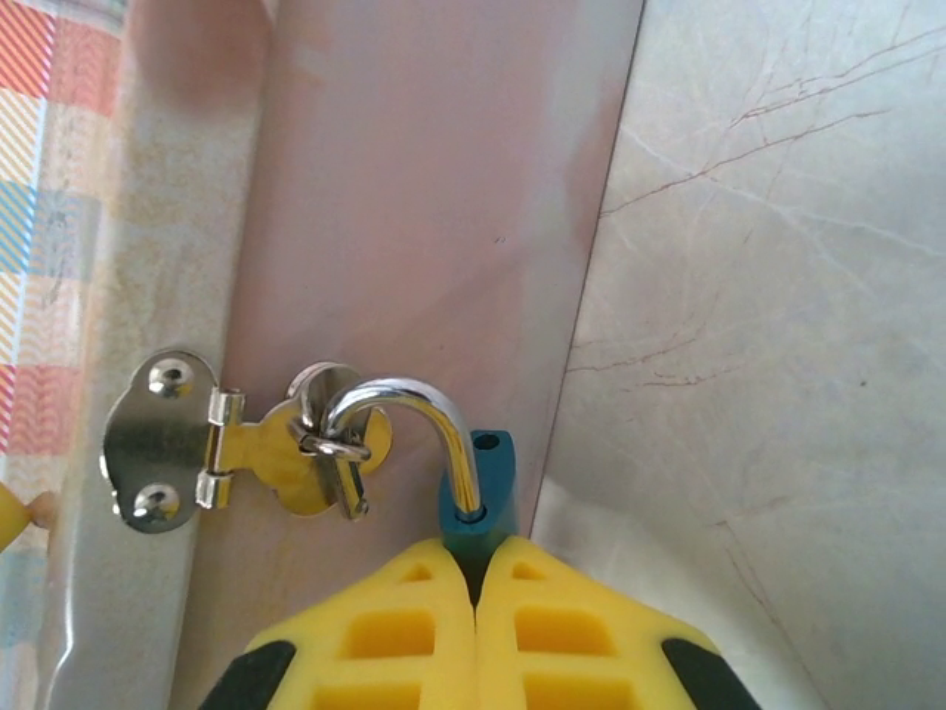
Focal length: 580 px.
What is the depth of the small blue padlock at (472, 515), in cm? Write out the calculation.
True size: about 1.2 cm
Edge pixels: (438, 517), (516, 514)
Apparent size = sqrt((516 - 438)^2 + (517 - 514)^2) = 78 px
Distance = focal length * true size / apparent size = 580 * 1.2 / 78 = 8.9 cm
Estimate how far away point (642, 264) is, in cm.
11.1
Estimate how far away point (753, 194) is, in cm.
9.5
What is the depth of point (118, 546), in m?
0.074
